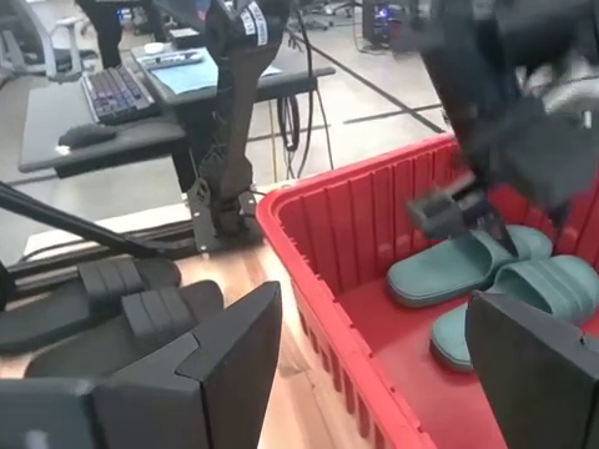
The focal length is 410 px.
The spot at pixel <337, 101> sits 363.9 cm from the camera.
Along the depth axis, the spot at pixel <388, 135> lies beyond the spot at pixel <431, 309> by 243.8 cm.
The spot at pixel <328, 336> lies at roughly 31.8 cm from the camera.
